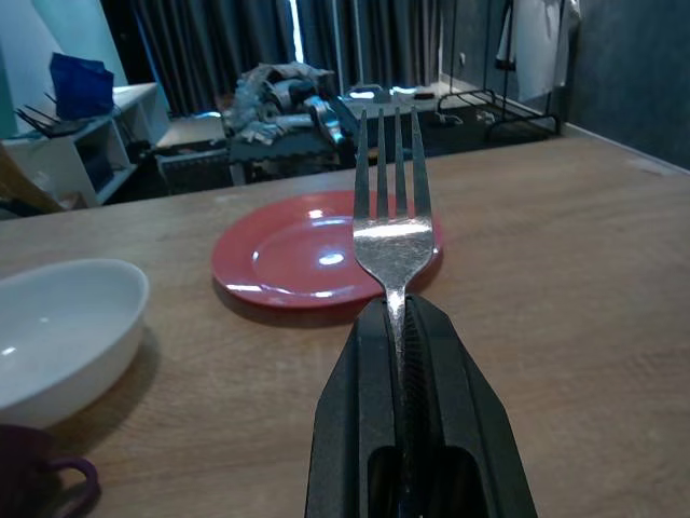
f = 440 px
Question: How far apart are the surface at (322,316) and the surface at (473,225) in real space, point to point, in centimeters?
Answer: About 18.1 centimeters.

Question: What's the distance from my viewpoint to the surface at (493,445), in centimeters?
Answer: About 6.9 centimeters.

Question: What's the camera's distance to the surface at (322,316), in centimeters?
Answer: About 31.9 centimeters.

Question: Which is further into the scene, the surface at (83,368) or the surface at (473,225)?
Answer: The surface at (473,225).

